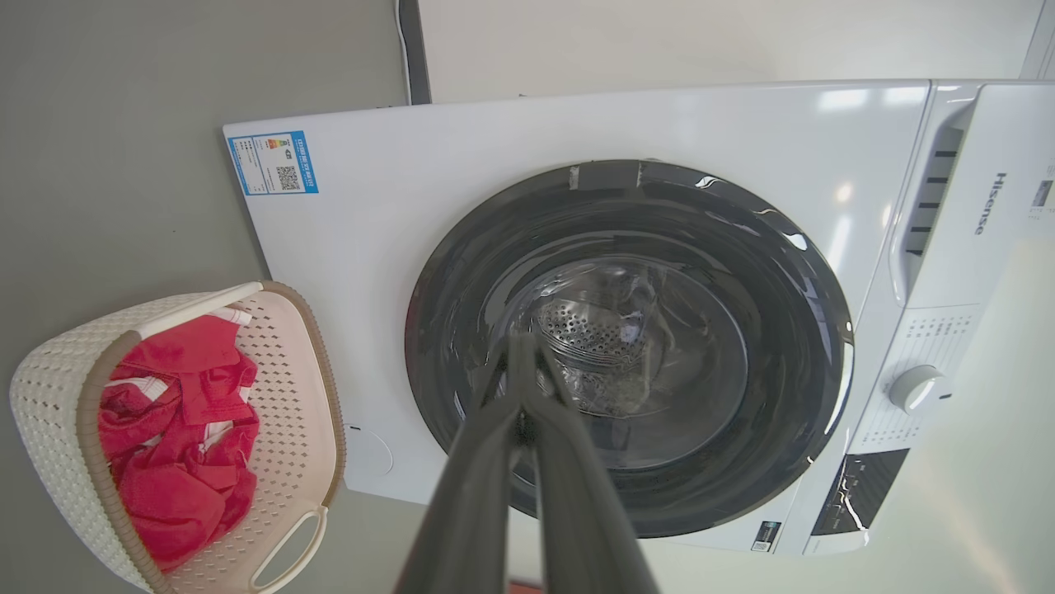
Should someone behind the camera, looking the same way, grab the blue-edged label at (273, 157) with their right or left hand if they want to reach across their body?
A) left B) right
Answer: B)
To push the blue-edged label at (273, 157) aside, should the gripper travel along the right or left part of the frame?
A) left B) right
Answer: A)
